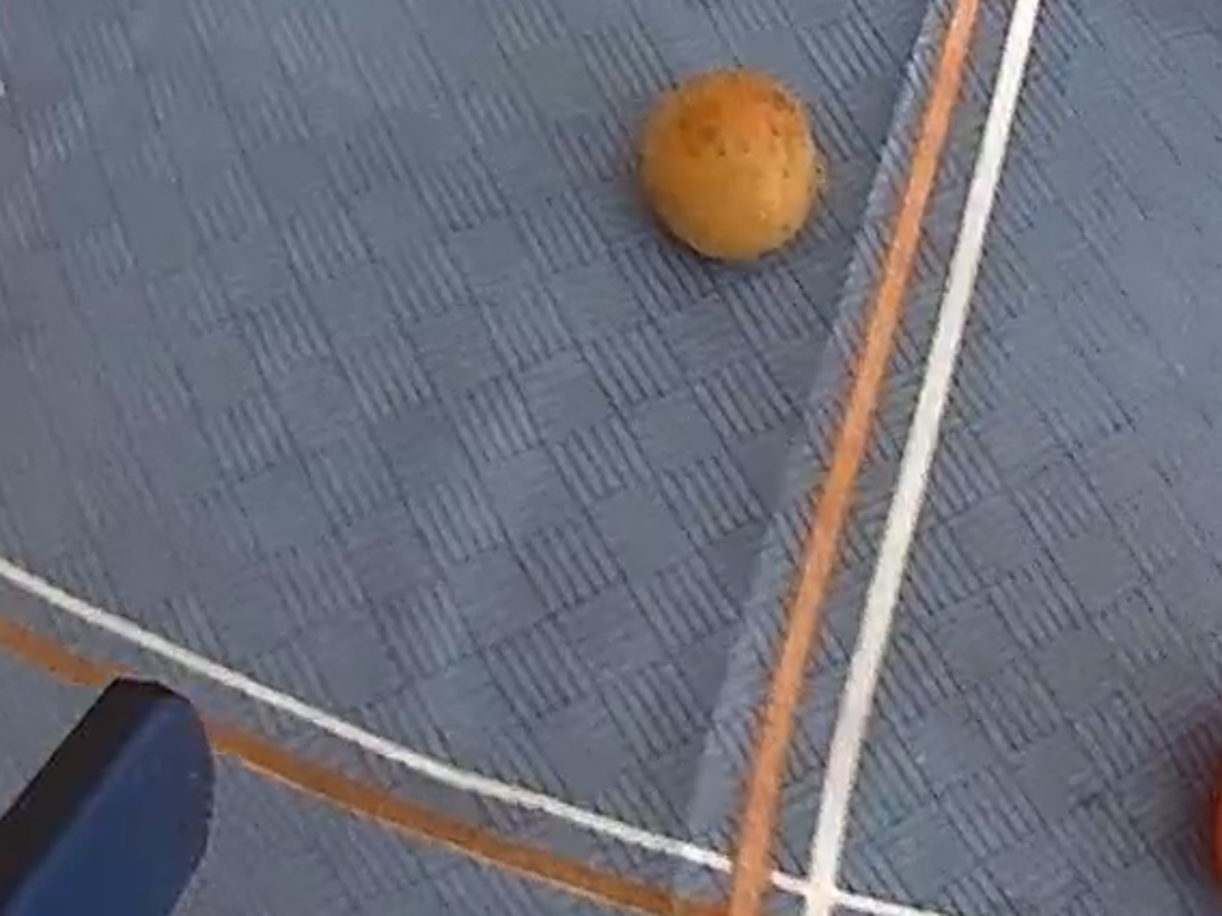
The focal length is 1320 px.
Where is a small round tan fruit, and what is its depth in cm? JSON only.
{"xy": [729, 164], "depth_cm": 17.5}
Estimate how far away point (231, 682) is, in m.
0.156
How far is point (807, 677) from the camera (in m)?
0.168
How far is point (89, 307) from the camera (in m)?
0.172
